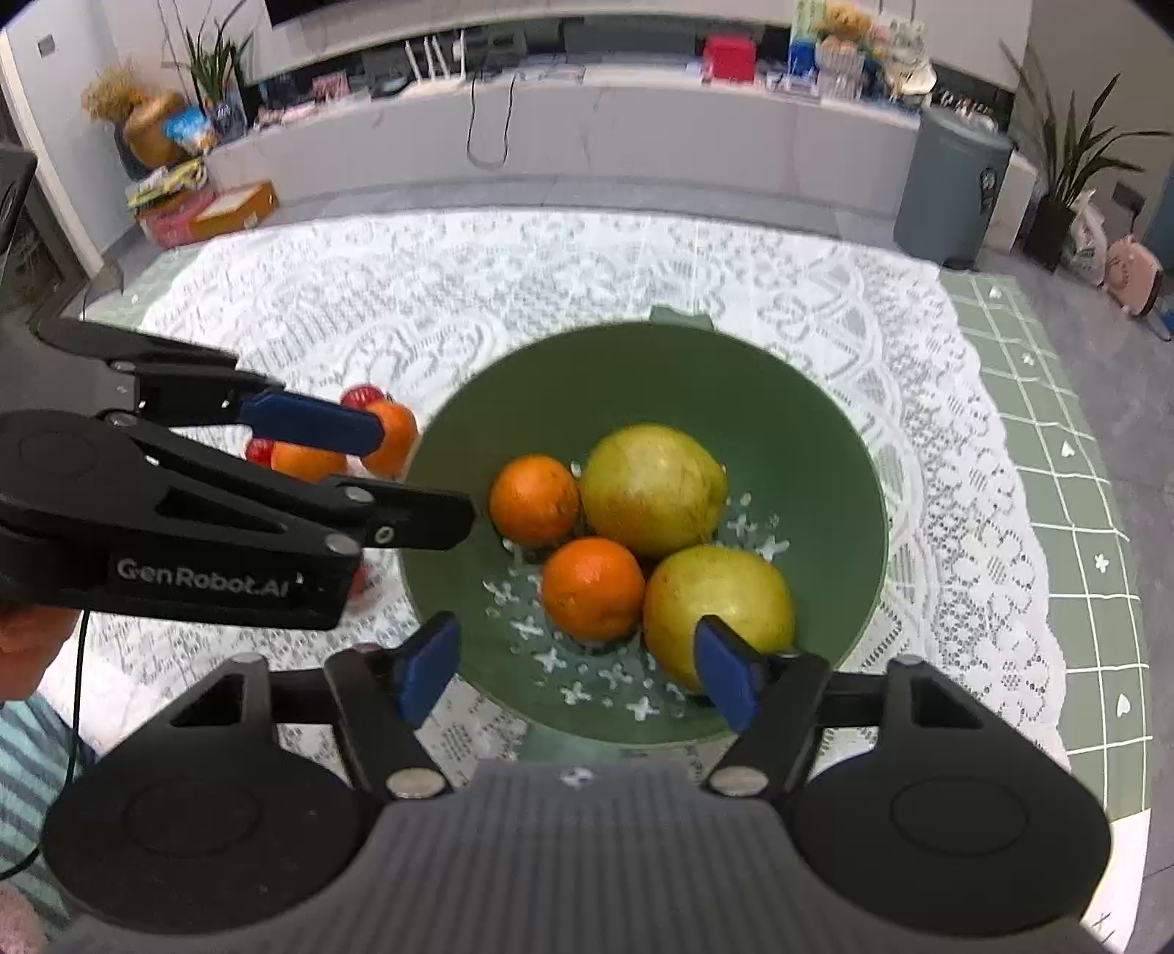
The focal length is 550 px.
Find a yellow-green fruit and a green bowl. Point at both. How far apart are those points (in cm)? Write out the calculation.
Yellow-green fruit: pixel (654, 492), depth ≈ 23.4 cm
Green bowl: pixel (805, 505), depth ≈ 24.7 cm
Gap across the image ≈ 7.6 cm
Depth gap = 24.7 - 23.4 = 1.3 cm
Total distance = √(gap across the image² + depth gap²) = √(7.6² + 1.3²) = 7.7 cm
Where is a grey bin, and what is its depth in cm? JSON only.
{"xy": [960, 160], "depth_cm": 85.0}
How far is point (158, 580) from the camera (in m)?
0.07
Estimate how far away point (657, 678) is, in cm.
24.2
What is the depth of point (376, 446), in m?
0.20
